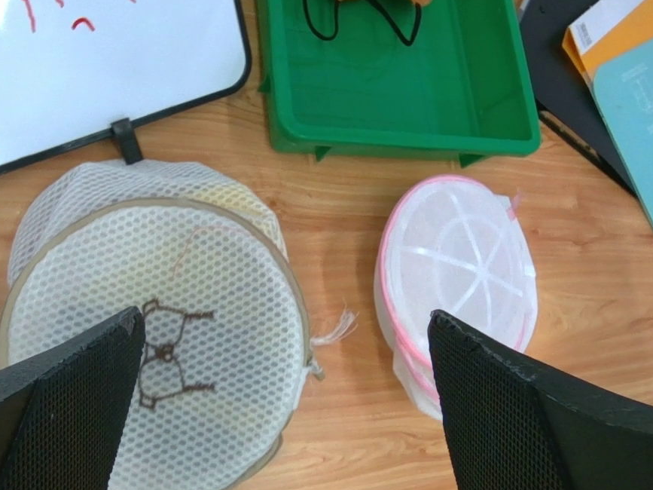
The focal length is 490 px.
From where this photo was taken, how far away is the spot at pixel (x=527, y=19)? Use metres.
About 0.549 m.
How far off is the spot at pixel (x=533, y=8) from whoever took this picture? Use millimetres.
About 558 mm.
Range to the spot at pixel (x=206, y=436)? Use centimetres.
About 24.8 cm.
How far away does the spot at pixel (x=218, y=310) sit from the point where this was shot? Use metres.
About 0.261 m.
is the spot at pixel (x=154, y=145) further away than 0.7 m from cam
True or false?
False.
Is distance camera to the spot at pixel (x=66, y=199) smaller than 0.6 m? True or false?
True.
